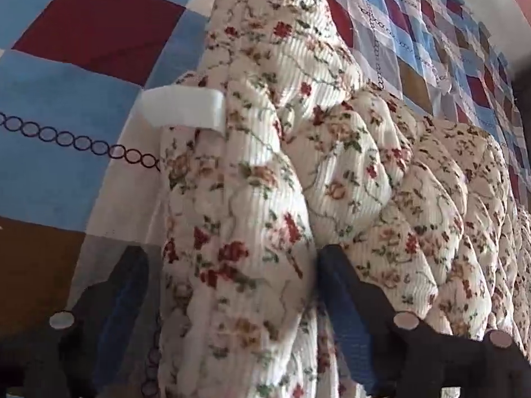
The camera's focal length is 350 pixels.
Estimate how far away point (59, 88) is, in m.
0.14
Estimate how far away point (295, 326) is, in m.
0.09
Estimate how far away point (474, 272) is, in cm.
12.9
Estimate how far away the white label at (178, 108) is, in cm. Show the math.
Real size ≈ 1.3 cm
Edges: (178, 126), (180, 85)
Size in the image = √((180 − 178)² + (126 − 85)²) = 41 px
Distance from the camera = focal length × real size / size in the image = 350 × 1.3 / 41 = 11.1 cm
